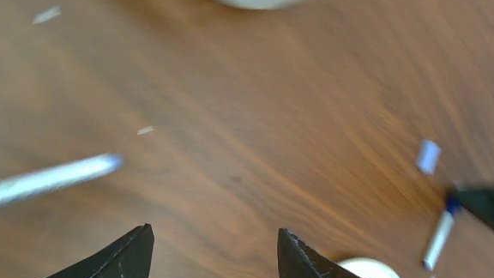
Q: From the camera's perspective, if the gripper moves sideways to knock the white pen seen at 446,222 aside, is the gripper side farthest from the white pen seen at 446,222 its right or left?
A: left
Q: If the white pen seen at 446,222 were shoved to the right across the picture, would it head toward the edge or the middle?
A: the edge
